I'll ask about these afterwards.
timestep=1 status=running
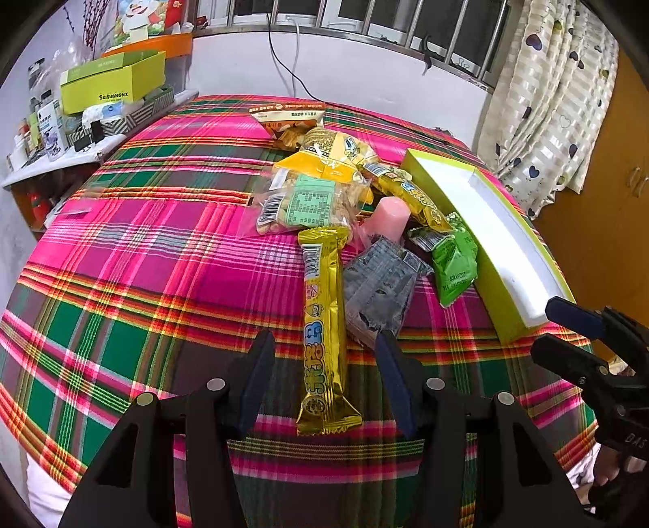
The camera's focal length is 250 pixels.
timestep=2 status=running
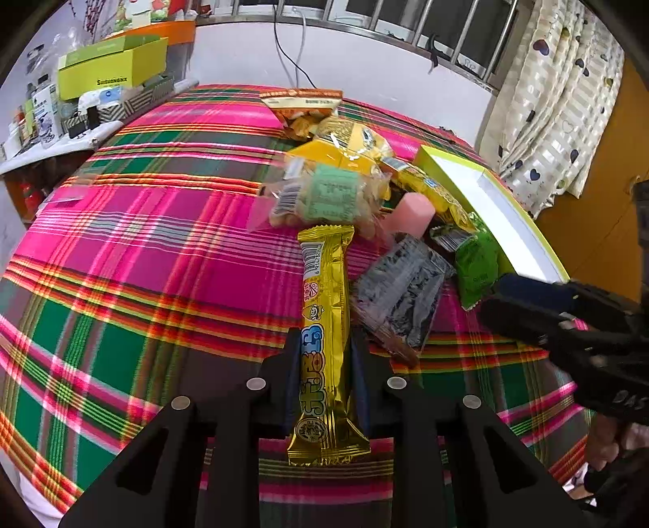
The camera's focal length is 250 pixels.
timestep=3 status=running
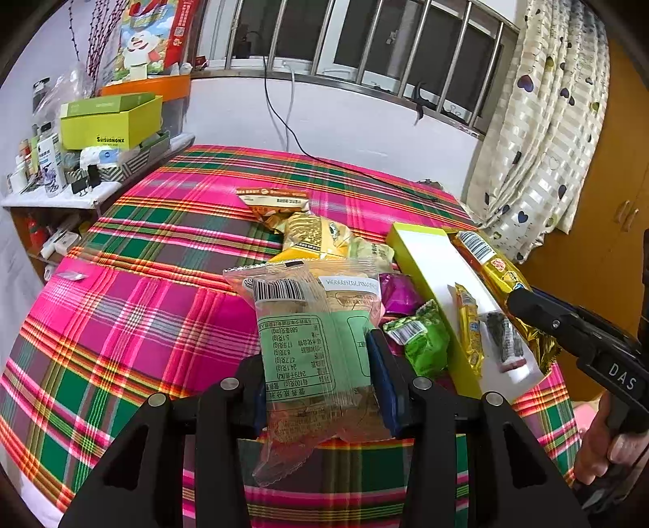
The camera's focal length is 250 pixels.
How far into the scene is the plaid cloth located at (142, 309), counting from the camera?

It's roughly 20.2cm from the lens.

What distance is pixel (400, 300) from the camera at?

I'd say 24.5cm.

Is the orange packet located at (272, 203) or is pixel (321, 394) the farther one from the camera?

The more distant is the orange packet located at (272, 203).

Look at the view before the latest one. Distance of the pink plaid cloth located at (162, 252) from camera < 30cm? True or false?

True

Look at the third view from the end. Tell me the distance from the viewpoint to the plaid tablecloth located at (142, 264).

Its depth is about 16.6cm.

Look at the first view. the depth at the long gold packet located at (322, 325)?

Depth: 13.8cm.

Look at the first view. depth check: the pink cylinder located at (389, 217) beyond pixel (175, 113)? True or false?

False

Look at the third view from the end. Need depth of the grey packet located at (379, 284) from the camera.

The grey packet located at (379, 284) sits about 17.3cm away.

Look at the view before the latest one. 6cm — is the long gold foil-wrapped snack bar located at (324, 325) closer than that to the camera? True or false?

False

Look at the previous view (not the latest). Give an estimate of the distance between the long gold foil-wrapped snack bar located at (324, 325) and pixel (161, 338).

9.5cm

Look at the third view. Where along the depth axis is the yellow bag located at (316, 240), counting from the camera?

25.2cm, roughly.

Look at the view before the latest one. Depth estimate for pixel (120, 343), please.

Close to 10.7cm.

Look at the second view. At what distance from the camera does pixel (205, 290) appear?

Close to 14.3cm.

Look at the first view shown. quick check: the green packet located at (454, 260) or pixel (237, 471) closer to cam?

Pixel (237, 471) is closest.

